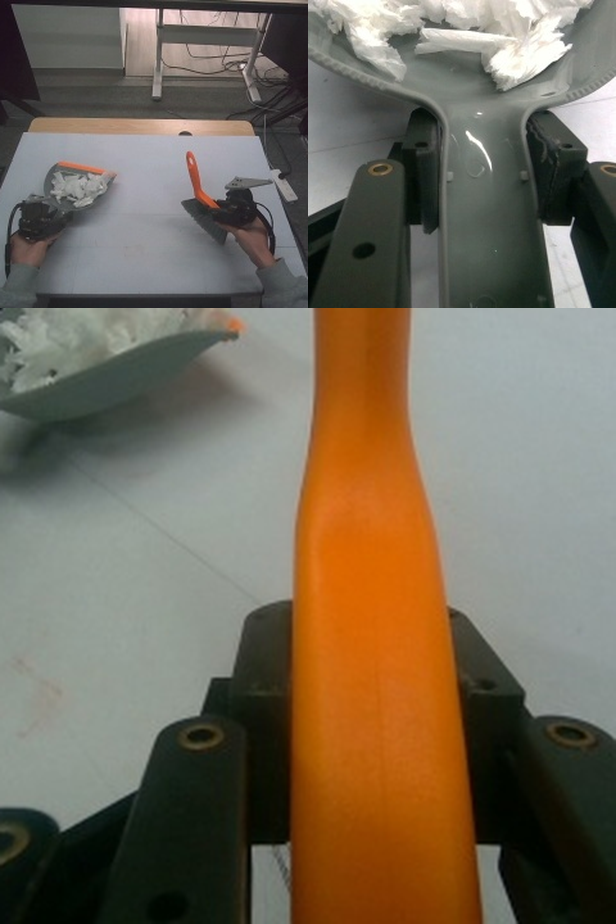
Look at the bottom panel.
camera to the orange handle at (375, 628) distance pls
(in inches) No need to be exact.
3
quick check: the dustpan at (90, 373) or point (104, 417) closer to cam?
dustpan at (90, 373)
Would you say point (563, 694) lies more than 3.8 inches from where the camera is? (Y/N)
Y
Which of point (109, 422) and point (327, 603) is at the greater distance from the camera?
point (109, 422)
